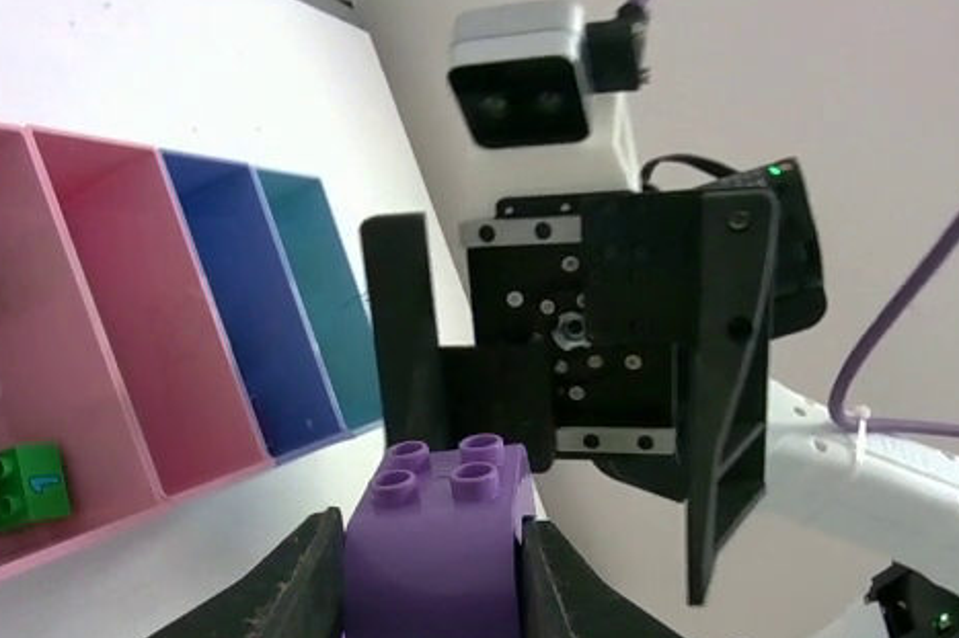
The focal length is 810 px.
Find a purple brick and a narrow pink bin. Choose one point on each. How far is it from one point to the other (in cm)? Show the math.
Purple brick: pixel (436, 520), depth ≈ 14.6 cm
Narrow pink bin: pixel (148, 290), depth ≈ 40.6 cm
Difference across the image ≈ 18.0 cm
Depth difference = 40.6 - 14.6 = 26.0 cm
Straight-line distance = √(difference across the image² + depth difference²) = √(18.0² + 26.0²) = 31.6 cm
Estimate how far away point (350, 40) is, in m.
0.806
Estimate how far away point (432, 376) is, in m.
0.274
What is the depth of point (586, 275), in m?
0.277
